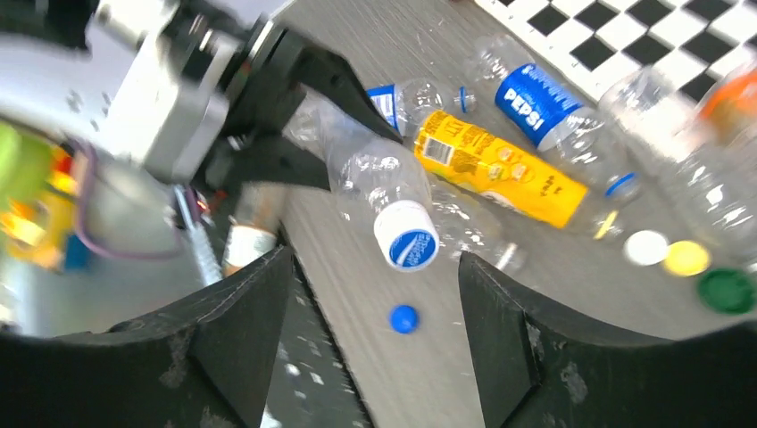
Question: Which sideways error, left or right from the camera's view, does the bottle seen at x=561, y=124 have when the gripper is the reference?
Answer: Right

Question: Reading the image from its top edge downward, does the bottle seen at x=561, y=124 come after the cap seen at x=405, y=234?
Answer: No

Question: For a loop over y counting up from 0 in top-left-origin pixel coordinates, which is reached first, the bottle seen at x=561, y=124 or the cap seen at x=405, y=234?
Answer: The bottle

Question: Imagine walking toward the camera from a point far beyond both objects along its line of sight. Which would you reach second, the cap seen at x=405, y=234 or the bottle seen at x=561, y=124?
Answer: The cap

